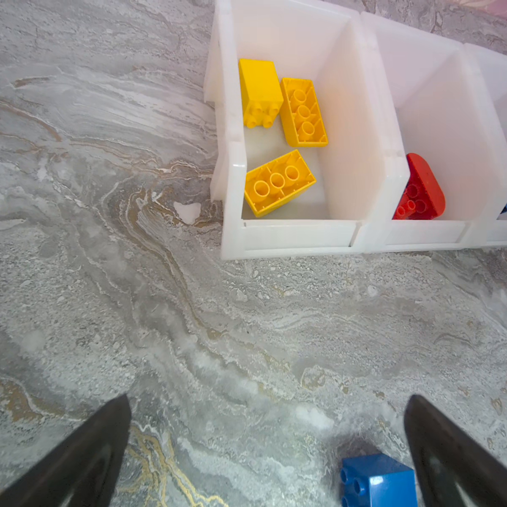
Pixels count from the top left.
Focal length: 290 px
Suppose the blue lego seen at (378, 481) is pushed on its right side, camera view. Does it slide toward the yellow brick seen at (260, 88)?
yes
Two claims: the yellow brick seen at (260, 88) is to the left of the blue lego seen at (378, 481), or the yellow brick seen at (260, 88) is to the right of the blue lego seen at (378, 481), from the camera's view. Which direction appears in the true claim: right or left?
left
